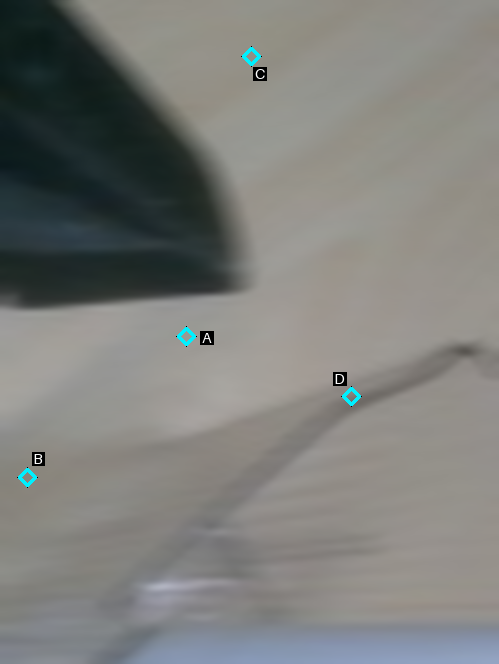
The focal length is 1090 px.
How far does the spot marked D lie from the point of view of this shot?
21.4 centimetres
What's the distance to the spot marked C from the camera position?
33.4 centimetres
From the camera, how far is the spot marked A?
30.1 centimetres
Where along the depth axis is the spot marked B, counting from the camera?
26.5 centimetres
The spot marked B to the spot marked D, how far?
9.3 centimetres
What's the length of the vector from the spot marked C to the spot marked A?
8.5 centimetres
